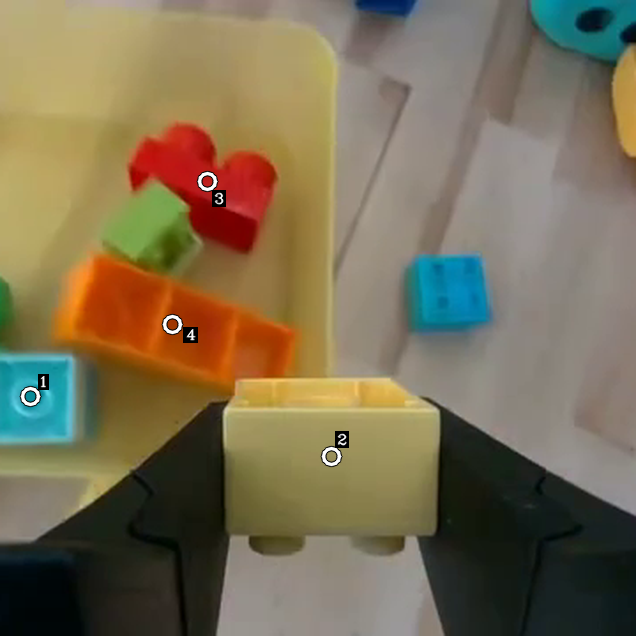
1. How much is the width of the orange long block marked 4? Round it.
Probably around 0.04 m.
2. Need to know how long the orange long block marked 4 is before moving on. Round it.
Roughly 0.10 m at its longest.
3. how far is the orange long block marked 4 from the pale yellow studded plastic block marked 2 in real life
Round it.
I get 0.16 m.
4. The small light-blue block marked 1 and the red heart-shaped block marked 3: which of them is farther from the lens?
The red heart-shaped block is the farther one.
